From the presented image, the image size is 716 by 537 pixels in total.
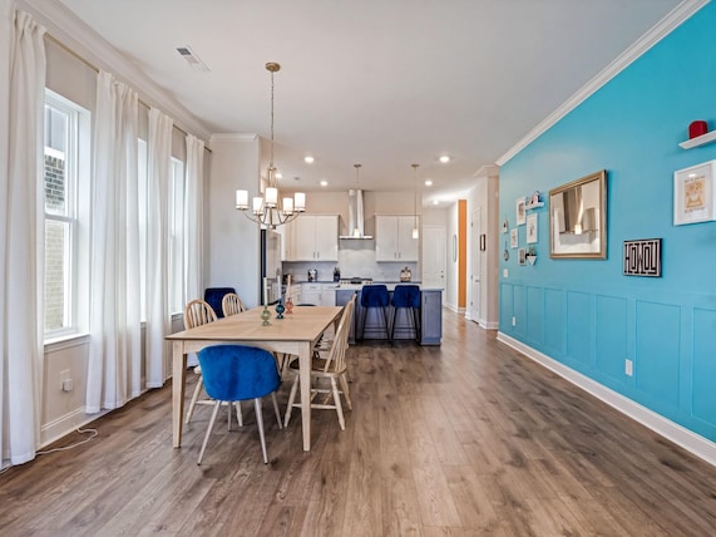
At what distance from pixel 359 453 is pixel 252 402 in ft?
4.42

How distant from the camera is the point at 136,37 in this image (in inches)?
119

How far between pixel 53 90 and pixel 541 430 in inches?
168

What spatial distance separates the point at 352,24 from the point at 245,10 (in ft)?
2.47

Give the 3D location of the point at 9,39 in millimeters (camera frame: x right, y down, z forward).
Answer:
(-2015, -1324, 2258)

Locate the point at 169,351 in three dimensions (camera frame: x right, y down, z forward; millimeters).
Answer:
(-2026, 900, 4184)

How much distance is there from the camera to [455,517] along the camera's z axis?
6.11ft

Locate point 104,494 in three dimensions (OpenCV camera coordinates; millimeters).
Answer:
(-1353, 1211, 2080)

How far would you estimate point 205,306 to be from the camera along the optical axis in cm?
344

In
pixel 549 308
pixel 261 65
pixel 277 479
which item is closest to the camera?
pixel 277 479

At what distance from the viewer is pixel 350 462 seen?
2.39 meters

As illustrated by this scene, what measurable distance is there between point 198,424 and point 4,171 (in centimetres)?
208

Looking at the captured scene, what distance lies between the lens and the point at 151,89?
3817mm

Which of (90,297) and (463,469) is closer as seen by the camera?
(463,469)

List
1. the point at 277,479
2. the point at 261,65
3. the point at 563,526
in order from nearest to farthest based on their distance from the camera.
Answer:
the point at 563,526 → the point at 277,479 → the point at 261,65

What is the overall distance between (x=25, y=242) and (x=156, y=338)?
5.48 ft

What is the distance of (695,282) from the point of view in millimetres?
2501

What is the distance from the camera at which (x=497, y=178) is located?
23.6ft

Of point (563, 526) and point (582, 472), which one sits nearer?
point (563, 526)

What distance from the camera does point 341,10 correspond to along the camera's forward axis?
264 centimetres

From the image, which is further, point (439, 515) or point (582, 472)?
point (582, 472)

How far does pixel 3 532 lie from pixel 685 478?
3522 mm

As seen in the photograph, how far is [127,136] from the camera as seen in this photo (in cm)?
339
